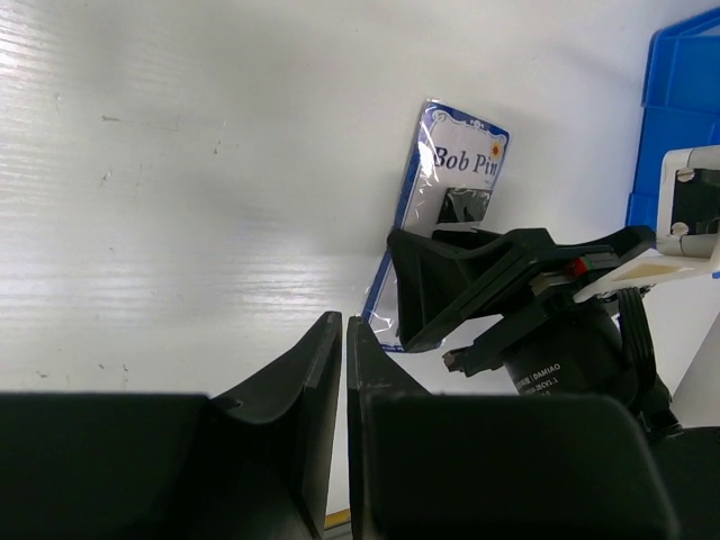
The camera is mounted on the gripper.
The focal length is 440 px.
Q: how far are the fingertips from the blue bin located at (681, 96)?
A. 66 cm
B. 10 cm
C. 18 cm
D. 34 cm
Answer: D
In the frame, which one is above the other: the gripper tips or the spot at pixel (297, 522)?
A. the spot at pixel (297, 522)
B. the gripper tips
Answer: B
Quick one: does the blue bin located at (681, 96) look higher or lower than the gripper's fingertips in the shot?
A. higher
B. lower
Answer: A
